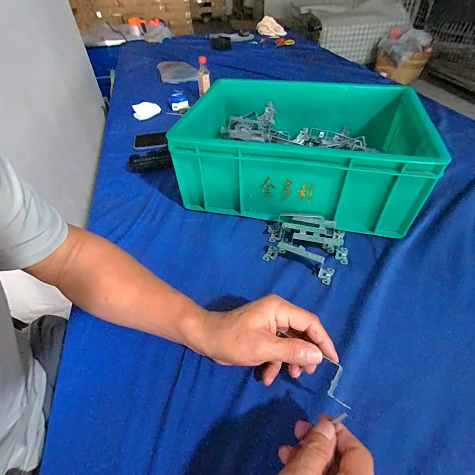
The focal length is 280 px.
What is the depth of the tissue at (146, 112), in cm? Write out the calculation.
Edge pixels: (133, 115), (159, 106)
Real span ≈ 8.4 cm
Apparent span = √((159 − 133)² + (115 − 106)²) = 28 px
Distance from the camera = focal length × real span ÷ apparent span = 280 × 8.4 ÷ 28 = 84.0 cm
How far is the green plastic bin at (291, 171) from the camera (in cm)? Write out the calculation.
Edge pixels: (168, 149), (450, 161)
Real span ≈ 54.8 cm
Apparent span = √((450 − 168)² + (161 − 149)²) = 282 px
Distance from the camera = focal length × real span ÷ apparent span = 280 × 54.8 ÷ 282 = 54.4 cm
